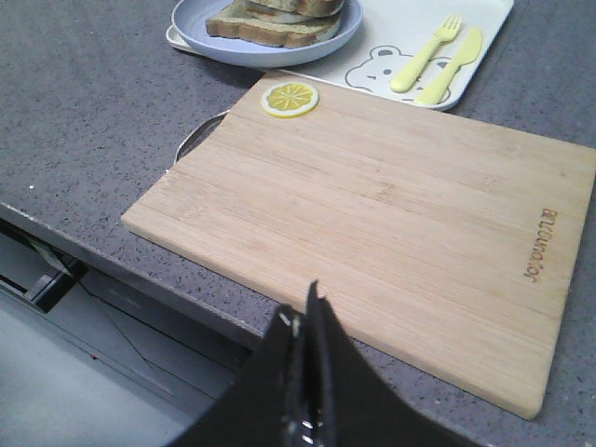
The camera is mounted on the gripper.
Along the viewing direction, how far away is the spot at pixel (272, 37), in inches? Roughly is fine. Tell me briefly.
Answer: The depth of the spot at pixel (272, 37) is 21 inches.
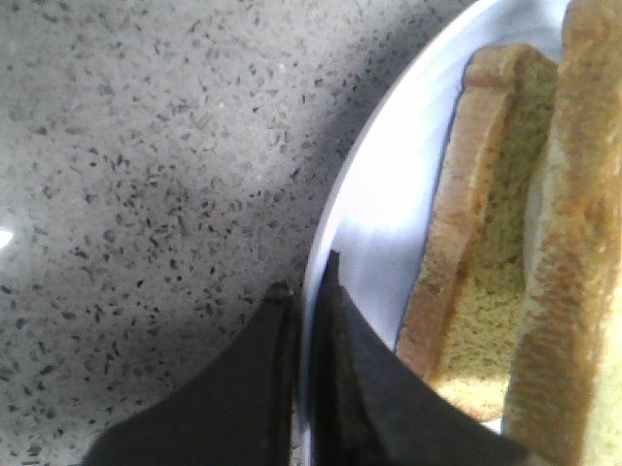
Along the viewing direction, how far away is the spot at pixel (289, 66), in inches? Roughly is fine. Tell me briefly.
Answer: The depth of the spot at pixel (289, 66) is 5 inches.
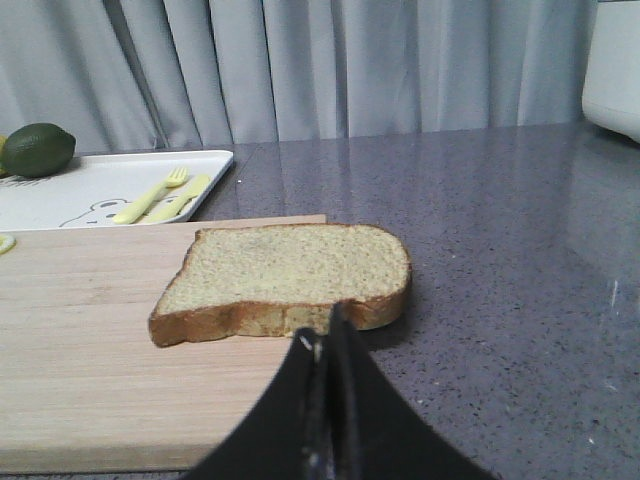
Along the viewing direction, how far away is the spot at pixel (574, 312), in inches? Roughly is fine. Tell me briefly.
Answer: The depth of the spot at pixel (574, 312) is 11 inches.
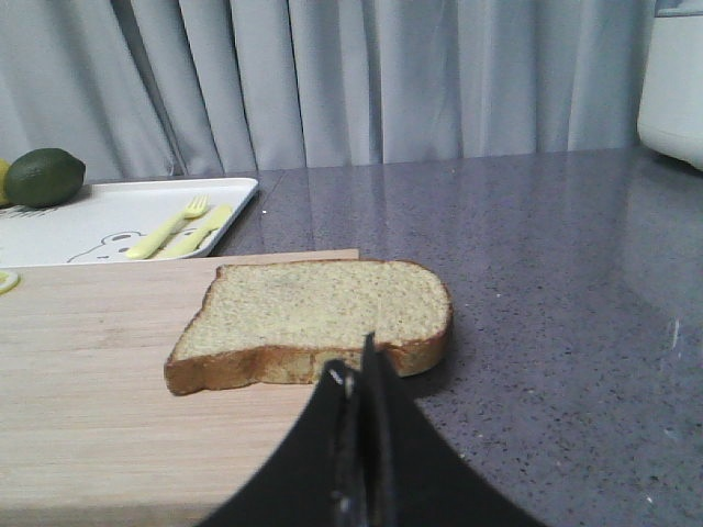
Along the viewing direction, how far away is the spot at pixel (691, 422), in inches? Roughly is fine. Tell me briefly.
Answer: The depth of the spot at pixel (691, 422) is 10 inches.
